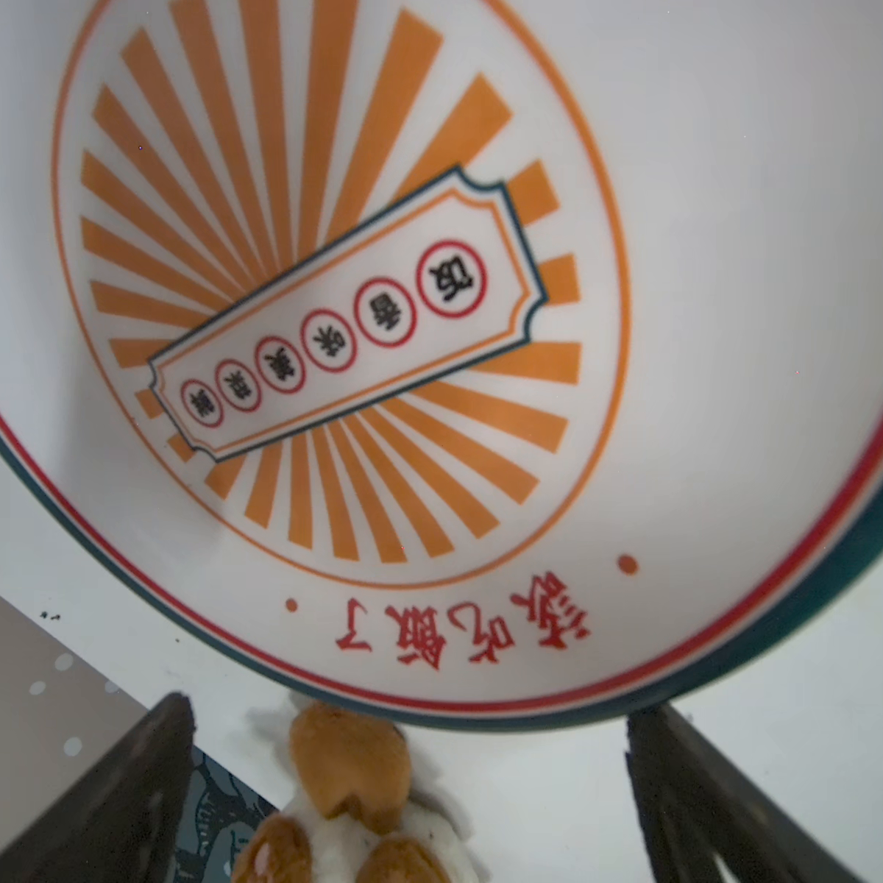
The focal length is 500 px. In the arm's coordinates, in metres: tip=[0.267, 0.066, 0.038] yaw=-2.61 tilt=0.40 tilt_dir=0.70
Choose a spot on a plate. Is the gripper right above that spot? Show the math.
Plate: pixel (486, 335)
Where the gripper would land: (432, 643)
Gap right in the picture ≈ 0.005 m
Gap up in the picture ≈ 0.064 m
Picture right, in the arm's axes = (cos(yaw), sin(yaw)) = (cos(-2.61), sin(-2.61)) = (-0.862, -0.507)
Picture up, in the arm's axes = (-sin(yaw), cos(yaw)) = (0.507, -0.862)
Move = gap right × picture right + gap up × picture up = 0.005 × (-0.862, -0.507) + 0.064 × (0.507, -0.862) = (0.028, -0.058) m
New position = tip + move = (0.267, 0.066) + (0.028, -0.058) = (0.295, 0.008) m
Length of the move = √(0.028² + (-0.058)²) = 0.064 m
Lined up (within 0.02 m)? 0.064 ≥ 0.02, so no
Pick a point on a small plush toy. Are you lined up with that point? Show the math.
Small plush toy: pixel (349, 832)
Where the gripper would land: (432, 643)
Gap right in the picture ≈ -0.022 m
Gap up in the picture ≈ -0.086 m
Picture right, in the arm's axes = (cos(yaw), sin(yaw)) = (cos(-2.61), sin(-2.61)) = (-0.862, -0.507)
Picture up, in the arm's axes = (-sin(yaw), cos(yaw)) = (0.507, -0.862)
Move = gap right × picture right + gap up × picture up = -0.022 × (-0.862, -0.507) + (-0.086) × (0.507, -0.862) = (-0.025, 0.085) m
New position = tip + move = (0.267, 0.066) + (-0.025, 0.085) = (0.242, 0.151) m
Length of the move = √((-0.025)² + 0.085²) = 0.089 m
Lined up (within 0.02 m)? 0.089 ≥ 0.02, so no
